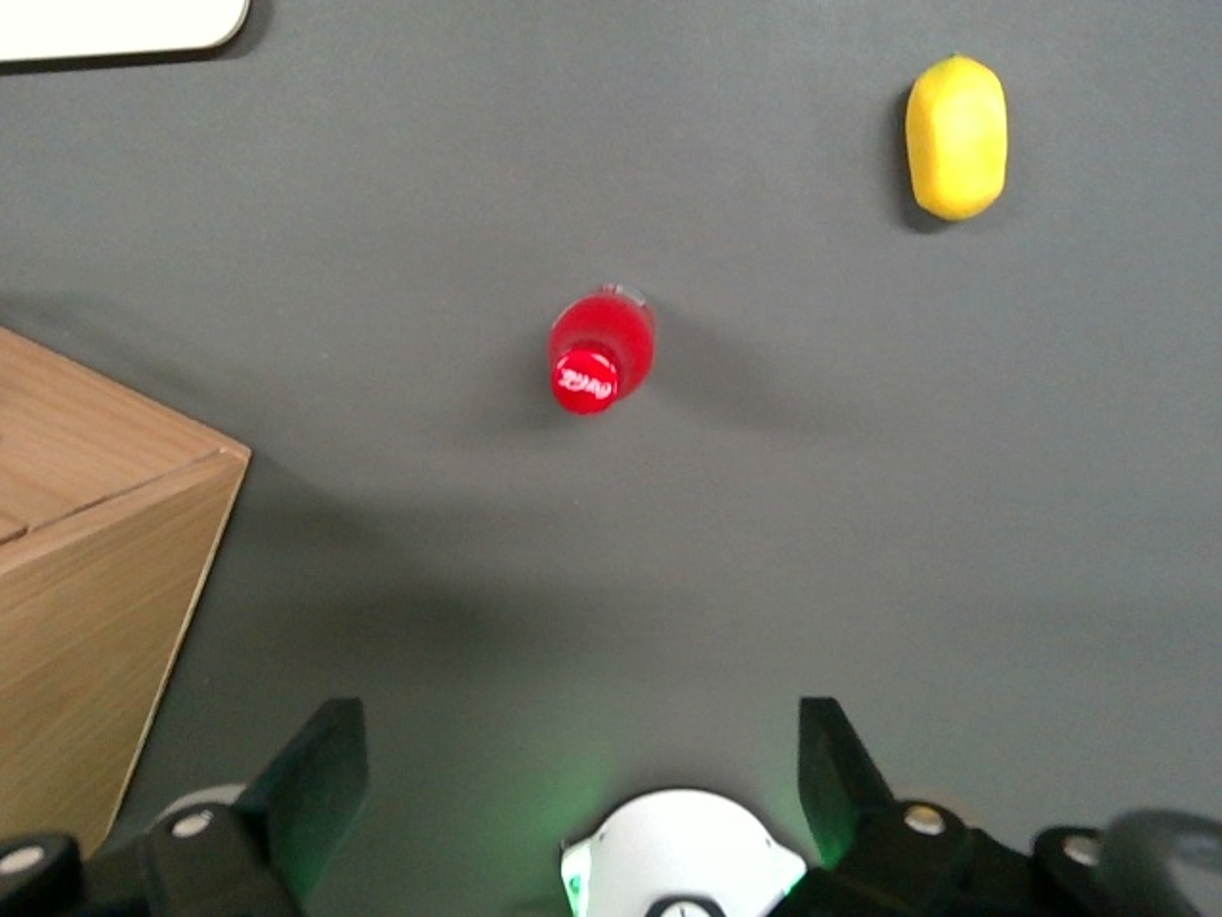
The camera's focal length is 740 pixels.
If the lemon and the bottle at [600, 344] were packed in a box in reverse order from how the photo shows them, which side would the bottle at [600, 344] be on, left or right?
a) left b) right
b
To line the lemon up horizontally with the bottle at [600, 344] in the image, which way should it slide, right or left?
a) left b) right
a
